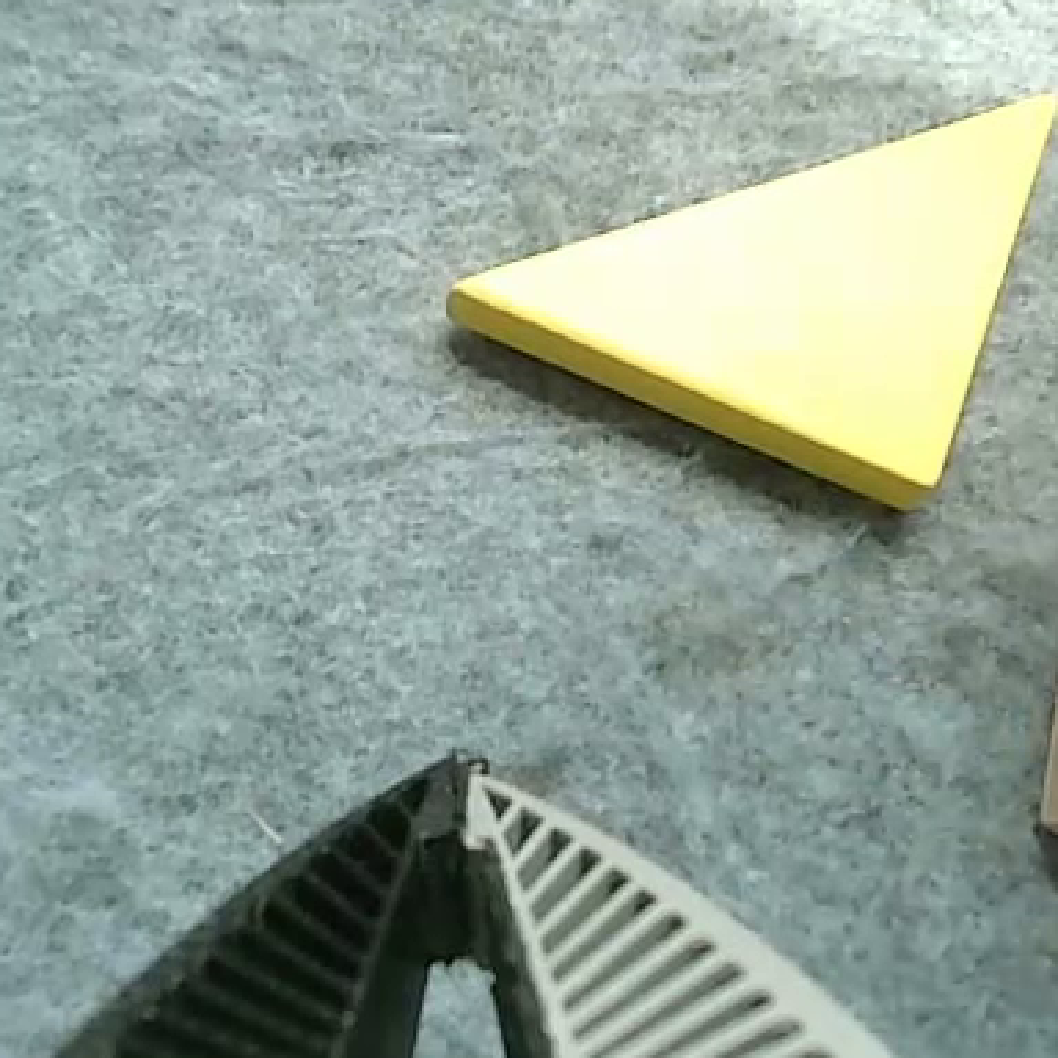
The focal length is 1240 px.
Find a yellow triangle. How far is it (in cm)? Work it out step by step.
Position in the image: (811, 296)
Edge pixels: (746, 189), (841, 486)
Span in the image = √((841 - 746)² + (486 - 189)²) = 312 px
Real span ≈ 4.3 cm
Depth = focal length × real span / span in the image = 1240 × 4.3 / 312 = 17.1 cm
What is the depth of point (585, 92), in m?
0.18
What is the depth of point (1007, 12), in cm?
19.5
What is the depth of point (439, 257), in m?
0.17
